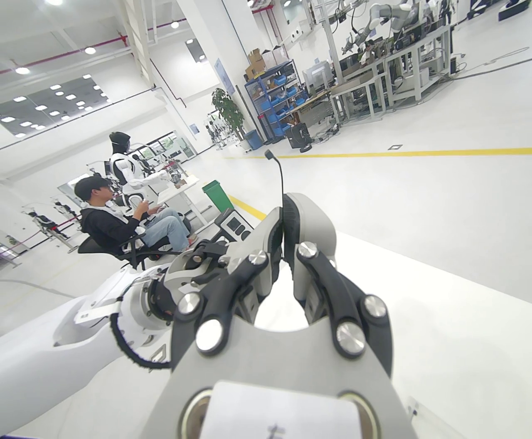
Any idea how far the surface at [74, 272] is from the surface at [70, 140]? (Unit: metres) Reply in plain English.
roughly 3.55 m

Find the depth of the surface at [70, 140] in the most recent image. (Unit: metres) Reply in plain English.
Depth: 4.63 m.

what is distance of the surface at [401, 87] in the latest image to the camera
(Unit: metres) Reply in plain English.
About 3.10 m.

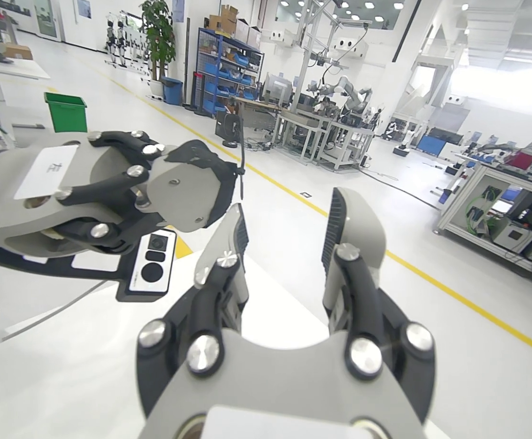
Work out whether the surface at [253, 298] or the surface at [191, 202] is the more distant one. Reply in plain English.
My answer is the surface at [253, 298].

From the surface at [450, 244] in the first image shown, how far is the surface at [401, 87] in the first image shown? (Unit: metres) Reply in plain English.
About 3.17 m, straight-line.

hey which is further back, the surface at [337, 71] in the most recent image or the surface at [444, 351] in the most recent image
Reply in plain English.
The surface at [337, 71] in the most recent image is further away.

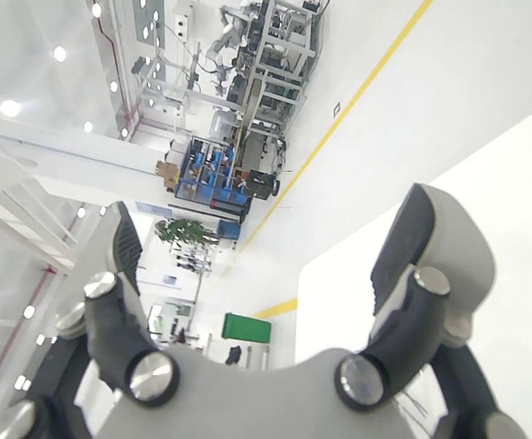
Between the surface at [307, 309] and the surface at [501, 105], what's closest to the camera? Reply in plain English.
That's the surface at [307, 309].

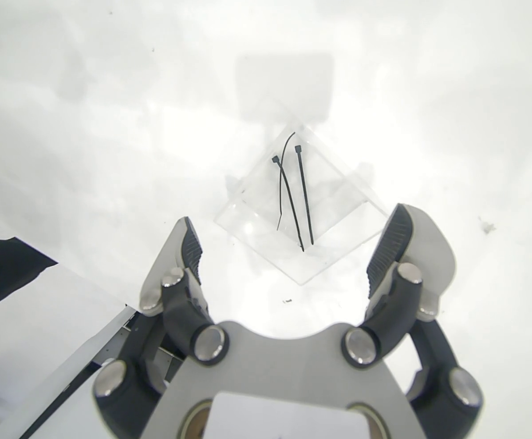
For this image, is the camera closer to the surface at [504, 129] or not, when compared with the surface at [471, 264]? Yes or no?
Yes

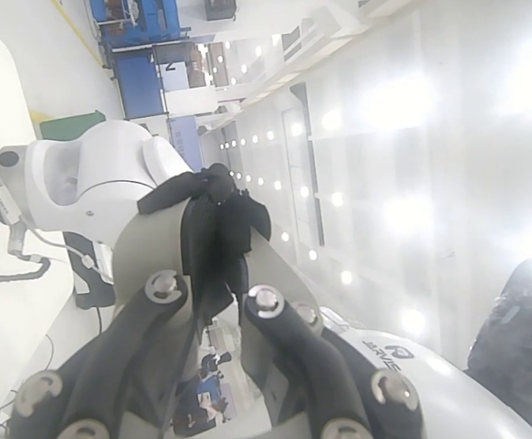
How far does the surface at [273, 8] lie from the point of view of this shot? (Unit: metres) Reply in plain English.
About 4.50 m from the camera.

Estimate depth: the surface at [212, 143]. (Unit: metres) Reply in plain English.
About 7.50 m.

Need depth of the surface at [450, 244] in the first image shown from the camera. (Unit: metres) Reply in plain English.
About 1.06 m.

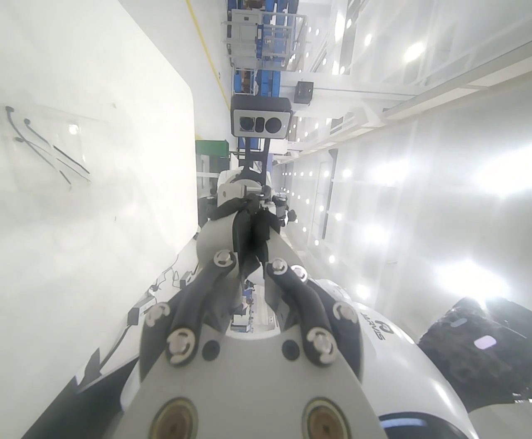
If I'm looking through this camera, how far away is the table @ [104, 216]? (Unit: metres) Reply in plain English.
The camera is 0.33 m from the table @ [104, 216].

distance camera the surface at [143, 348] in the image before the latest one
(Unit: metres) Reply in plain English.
Maybe 0.08 m.

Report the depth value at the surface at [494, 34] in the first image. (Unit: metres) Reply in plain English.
Roughly 3.64 m.

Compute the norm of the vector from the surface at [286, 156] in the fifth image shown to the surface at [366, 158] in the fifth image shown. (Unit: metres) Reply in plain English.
Looks like 2.06 m.

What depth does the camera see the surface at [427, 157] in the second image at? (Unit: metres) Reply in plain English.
It's 5.72 m away.

